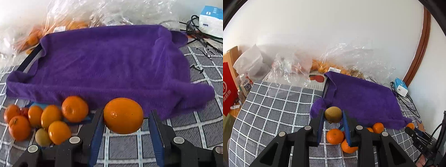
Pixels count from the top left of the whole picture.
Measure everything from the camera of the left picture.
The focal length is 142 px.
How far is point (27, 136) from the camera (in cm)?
17.3
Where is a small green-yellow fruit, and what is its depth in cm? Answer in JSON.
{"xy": [42, 137], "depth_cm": 16.1}
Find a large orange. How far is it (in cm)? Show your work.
Location: (123, 115)
Edge pixels: (103, 116), (143, 116)
Span in pixels = 143 - 103 = 40 px
True span ≈ 3.1 cm
Distance = focal length · true span / span in pixels = 142 · 3.1 / 40 = 11.0 cm
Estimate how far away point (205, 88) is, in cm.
16.6
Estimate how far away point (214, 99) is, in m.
0.19
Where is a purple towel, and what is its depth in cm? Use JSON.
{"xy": [105, 61], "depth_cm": 28.9}
